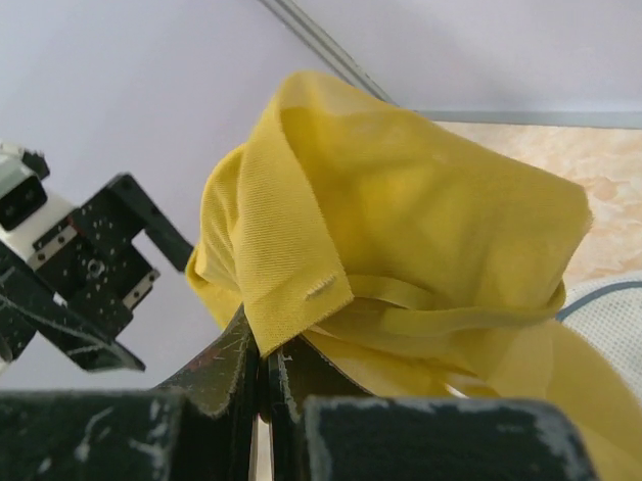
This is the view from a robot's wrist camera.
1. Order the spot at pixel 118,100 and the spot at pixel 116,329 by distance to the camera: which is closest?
the spot at pixel 116,329
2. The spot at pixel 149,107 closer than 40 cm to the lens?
no
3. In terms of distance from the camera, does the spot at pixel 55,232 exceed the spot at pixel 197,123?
no
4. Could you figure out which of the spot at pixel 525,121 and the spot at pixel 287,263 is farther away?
the spot at pixel 525,121
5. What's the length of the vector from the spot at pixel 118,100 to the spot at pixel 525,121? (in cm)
about 65.1 cm
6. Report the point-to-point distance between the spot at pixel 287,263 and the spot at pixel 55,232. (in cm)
about 30.4 cm
